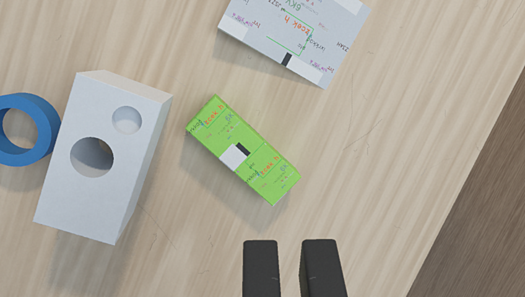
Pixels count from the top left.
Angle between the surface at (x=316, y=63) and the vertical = 79°
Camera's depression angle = 76°
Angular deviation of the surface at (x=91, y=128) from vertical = 90°
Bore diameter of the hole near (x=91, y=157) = 1 in
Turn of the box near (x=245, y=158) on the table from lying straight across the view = 44°
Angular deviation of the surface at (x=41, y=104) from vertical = 0°
